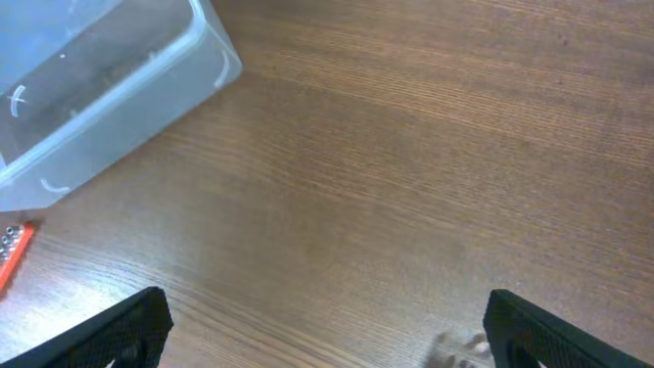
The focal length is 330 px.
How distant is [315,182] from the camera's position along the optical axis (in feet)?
1.089

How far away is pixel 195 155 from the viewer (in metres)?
0.359

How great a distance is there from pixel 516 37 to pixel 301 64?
0.204 m

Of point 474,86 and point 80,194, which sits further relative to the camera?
point 80,194

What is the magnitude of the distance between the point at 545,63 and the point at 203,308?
408 mm

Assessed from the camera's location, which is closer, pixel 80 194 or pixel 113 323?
pixel 113 323

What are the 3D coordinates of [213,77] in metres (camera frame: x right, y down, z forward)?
(-0.110, -0.104, 0.327)

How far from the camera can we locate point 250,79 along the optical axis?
0.350 meters

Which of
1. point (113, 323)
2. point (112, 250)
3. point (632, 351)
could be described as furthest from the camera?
point (112, 250)

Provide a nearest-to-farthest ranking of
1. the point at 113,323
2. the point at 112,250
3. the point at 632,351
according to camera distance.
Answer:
the point at 113,323 < the point at 632,351 < the point at 112,250

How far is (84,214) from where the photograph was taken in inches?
15.08

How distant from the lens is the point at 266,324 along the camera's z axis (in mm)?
335

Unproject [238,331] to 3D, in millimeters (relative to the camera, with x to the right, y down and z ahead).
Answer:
(-88, 154, 340)

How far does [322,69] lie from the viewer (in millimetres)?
336

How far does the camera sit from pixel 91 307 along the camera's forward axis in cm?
37.6

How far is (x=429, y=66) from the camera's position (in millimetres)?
315

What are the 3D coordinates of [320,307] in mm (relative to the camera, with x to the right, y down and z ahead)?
(-4, 122, 325)

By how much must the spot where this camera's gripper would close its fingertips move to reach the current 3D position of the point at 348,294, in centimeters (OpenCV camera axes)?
(2.4, 7.4, 22.5)

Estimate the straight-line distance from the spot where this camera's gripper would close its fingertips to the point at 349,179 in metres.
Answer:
0.235

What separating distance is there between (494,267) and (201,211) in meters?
0.293

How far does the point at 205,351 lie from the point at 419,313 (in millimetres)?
224

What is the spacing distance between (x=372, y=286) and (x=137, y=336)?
0.856ft

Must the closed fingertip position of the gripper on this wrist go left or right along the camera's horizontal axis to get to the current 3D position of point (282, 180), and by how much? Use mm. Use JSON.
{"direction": "left", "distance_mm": 42}

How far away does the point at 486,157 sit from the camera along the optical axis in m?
0.302

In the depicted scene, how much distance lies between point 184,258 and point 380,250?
8.22 inches

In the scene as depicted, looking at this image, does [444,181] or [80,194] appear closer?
[444,181]

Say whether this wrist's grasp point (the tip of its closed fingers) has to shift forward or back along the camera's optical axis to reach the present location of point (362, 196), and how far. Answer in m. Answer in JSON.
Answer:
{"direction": "forward", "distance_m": 0.227}
